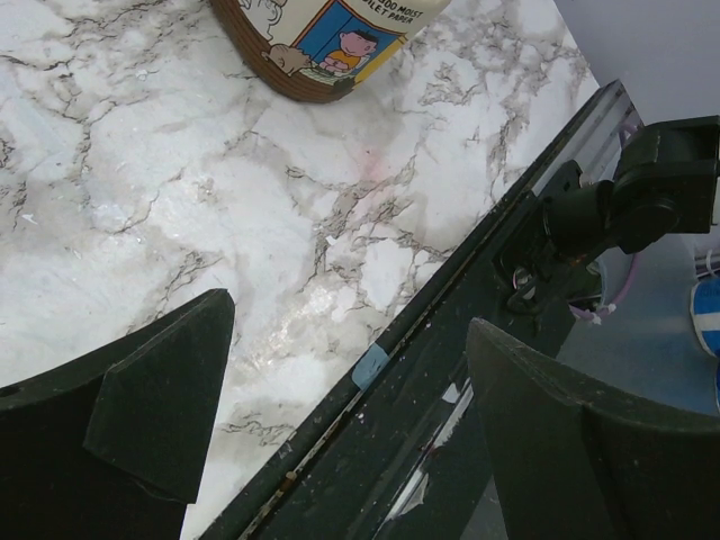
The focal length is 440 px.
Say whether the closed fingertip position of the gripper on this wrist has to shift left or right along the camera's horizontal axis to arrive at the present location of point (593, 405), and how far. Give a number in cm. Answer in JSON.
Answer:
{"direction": "right", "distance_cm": 4.9}

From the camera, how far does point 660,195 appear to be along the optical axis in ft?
1.055

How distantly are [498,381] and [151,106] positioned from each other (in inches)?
9.41

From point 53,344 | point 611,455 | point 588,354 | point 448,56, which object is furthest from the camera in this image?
point 588,354

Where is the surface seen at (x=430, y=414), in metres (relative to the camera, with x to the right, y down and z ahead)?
(0.049, 0.101, 0.318)

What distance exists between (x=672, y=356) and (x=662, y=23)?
0.406 metres

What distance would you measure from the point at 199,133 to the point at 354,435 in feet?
0.692

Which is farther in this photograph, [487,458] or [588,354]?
[588,354]

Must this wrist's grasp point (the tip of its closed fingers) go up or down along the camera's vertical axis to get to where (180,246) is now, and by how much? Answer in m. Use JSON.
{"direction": "up", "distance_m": 0.035}

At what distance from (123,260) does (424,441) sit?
8.87 inches

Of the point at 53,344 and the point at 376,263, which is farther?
the point at 376,263

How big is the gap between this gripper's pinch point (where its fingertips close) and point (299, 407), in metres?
0.134

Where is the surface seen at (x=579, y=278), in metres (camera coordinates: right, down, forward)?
(0.221, 0.003, 0.447)

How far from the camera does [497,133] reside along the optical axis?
0.432m

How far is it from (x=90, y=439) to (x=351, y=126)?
0.299m

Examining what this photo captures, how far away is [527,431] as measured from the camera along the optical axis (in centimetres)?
10.3

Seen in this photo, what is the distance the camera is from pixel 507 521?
0.113m

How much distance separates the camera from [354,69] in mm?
274

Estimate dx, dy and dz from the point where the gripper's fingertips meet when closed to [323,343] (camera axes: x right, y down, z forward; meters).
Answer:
(-0.019, 0.025, 0.133)

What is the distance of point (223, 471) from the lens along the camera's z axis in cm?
23.4

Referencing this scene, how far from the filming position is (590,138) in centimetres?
53.6

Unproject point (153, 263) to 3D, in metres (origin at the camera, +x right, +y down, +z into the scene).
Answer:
(-0.112, -0.006, 0.234)

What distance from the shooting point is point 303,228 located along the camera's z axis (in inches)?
11.39

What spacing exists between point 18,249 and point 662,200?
1.309ft

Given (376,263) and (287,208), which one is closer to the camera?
(287,208)

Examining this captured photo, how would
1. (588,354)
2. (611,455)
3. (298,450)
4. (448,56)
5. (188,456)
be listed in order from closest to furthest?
(611,455) → (188,456) → (298,450) → (448,56) → (588,354)

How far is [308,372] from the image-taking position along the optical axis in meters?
0.272
